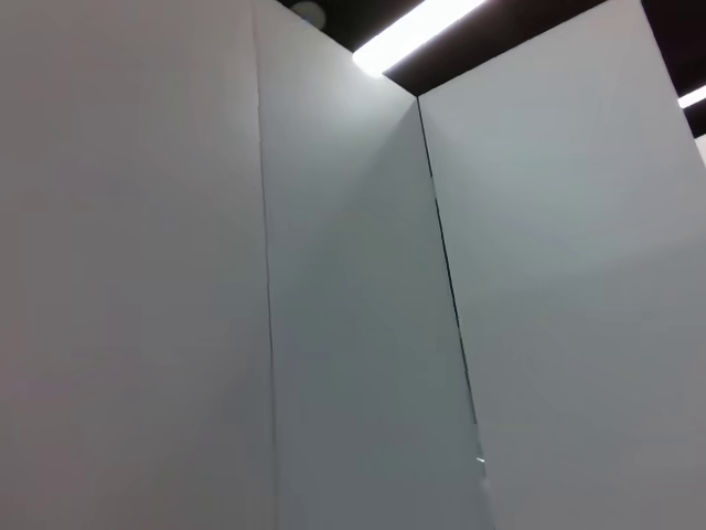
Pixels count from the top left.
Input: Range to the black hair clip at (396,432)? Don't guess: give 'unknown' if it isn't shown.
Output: unknown
Input: camera to the ceiling light at (418,28) distance pls
Don't guess: give 'unknown' if it isn't shown.
Output: 322.3cm.
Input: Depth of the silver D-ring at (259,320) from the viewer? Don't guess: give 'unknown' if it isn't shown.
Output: unknown
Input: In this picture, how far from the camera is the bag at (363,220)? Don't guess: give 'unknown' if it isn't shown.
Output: unknown
Input: Relative to the camera, is the surface at (662,38) nearer than the surface at (511,159)? Return a boolean.
Output: False
Input: distance the surface at (404,254) and the surface at (646,138)
Output: 39.0cm.
